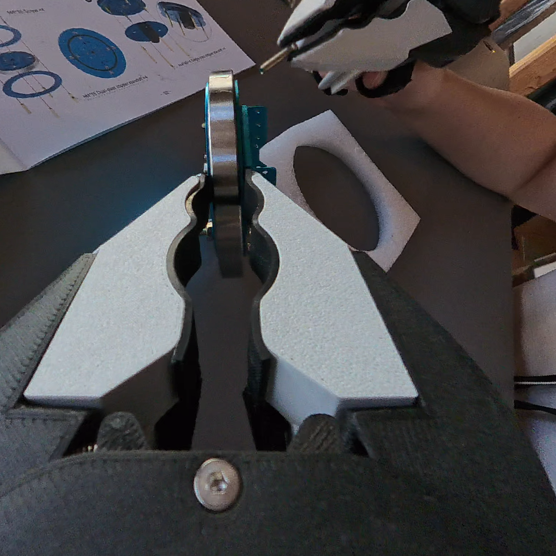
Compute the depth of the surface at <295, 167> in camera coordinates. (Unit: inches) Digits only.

11.0

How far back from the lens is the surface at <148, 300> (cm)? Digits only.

8.1

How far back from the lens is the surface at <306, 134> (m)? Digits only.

0.283

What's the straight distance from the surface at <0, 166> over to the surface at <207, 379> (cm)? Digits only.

13.2

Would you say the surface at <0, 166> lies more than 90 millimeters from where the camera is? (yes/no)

Yes

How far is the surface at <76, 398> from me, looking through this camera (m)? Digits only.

0.065

